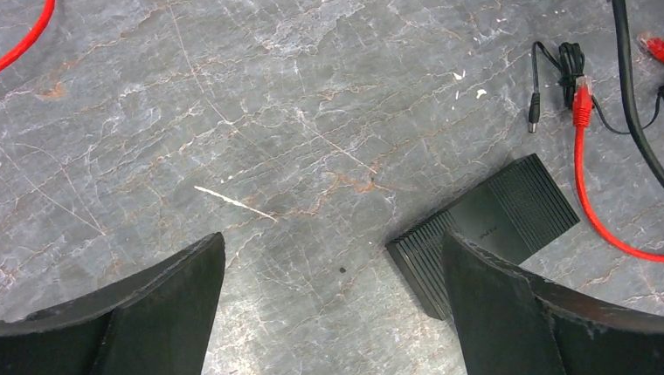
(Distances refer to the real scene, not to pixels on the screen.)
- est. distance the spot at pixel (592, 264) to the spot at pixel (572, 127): 12.2 cm.
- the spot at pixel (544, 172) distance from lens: 29.6 cm.
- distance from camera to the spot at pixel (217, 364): 27.5 cm.
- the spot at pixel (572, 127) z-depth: 33.6 cm.
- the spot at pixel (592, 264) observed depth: 31.5 cm.
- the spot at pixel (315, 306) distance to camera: 28.8 cm.
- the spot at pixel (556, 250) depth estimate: 31.4 cm.
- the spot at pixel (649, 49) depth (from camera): 35.2 cm.
